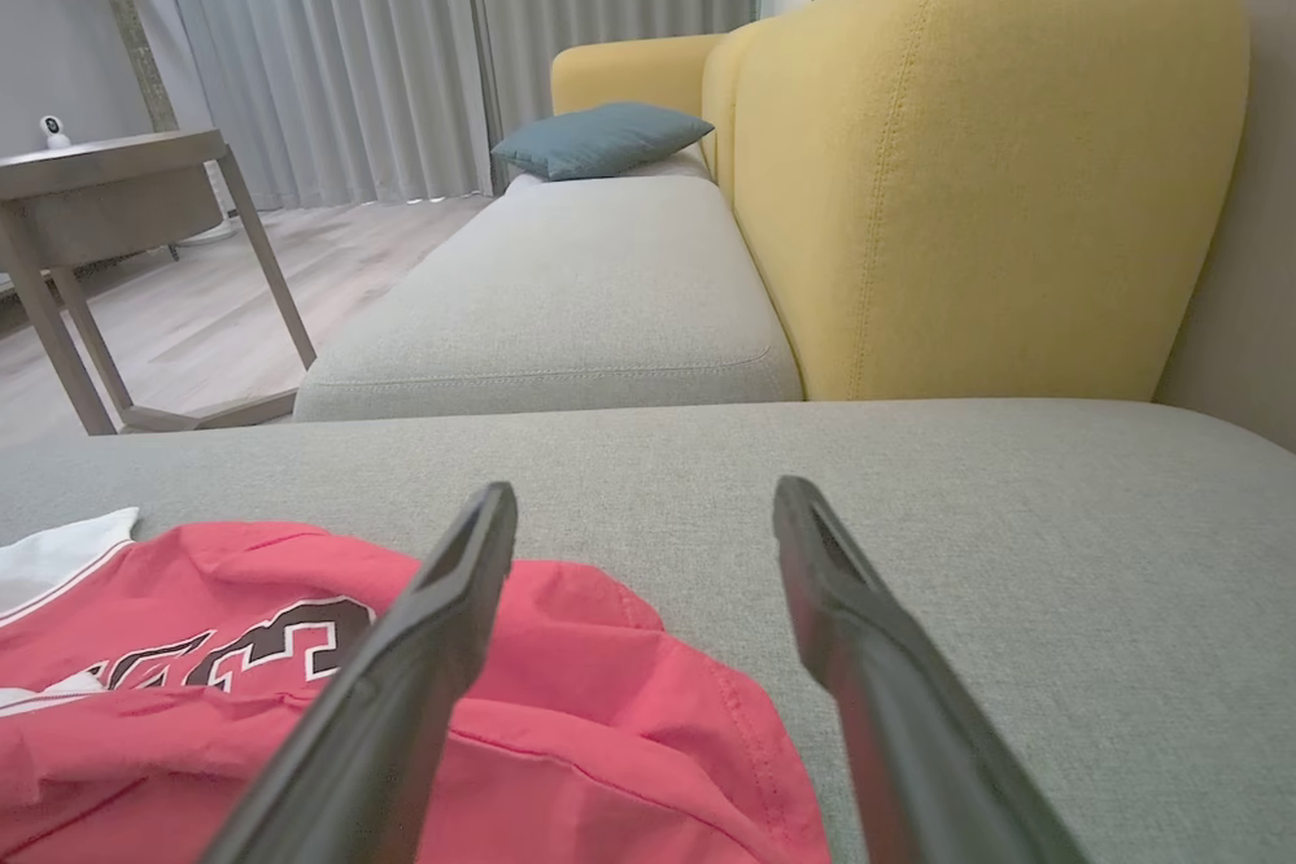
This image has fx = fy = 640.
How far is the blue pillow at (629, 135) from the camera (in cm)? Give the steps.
True span ≈ 51.7 cm
Edges: (512, 163), (697, 119)
Apparent span = sqrt((697 - 512)^2 + (163 - 119)^2) = 190 px
Distance = focal length * true span / apparent span = 640 * 51.7 / 190 = 174.1 cm
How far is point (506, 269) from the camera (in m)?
0.876
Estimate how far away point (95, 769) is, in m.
0.209
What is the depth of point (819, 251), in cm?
63.2
